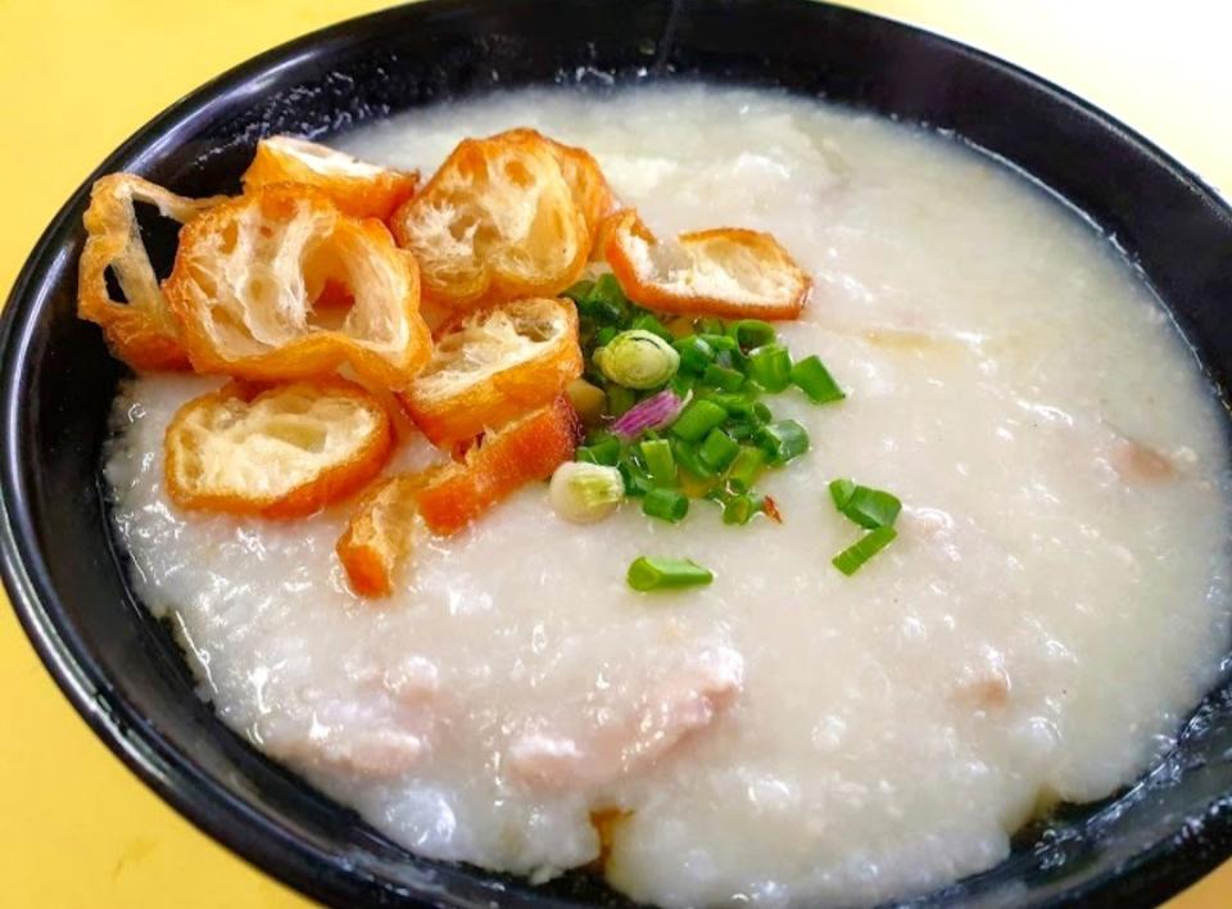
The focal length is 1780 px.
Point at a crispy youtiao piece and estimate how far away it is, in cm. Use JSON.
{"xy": [286, 286], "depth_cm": 26.1}
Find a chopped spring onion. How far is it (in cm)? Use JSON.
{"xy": [666, 574], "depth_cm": 24.0}
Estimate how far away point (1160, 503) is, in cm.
26.1
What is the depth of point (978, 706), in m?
0.236
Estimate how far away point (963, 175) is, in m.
0.315
